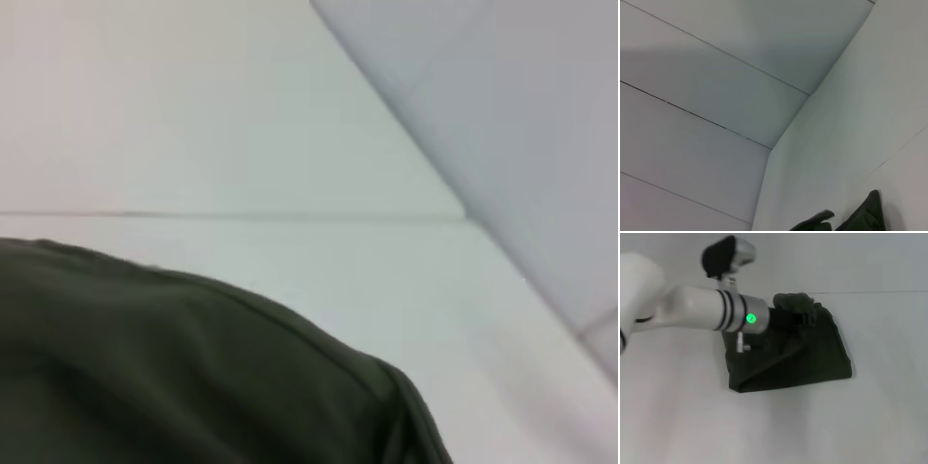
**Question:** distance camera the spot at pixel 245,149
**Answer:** about 49.7 centimetres

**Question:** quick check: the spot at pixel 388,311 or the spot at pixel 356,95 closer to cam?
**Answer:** the spot at pixel 388,311

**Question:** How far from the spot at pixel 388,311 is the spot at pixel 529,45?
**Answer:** about 37.6 centimetres

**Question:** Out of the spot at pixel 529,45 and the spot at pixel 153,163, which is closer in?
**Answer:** the spot at pixel 153,163

